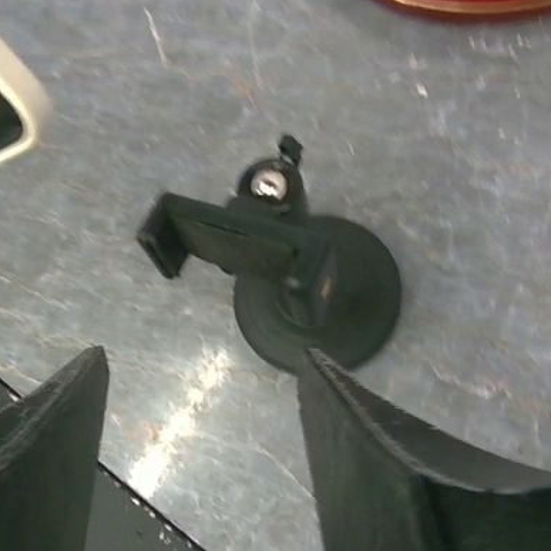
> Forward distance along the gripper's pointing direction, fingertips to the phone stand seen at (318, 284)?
4 centimetres forward.
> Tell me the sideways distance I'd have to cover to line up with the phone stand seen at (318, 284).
Estimate: 4 centimetres right.
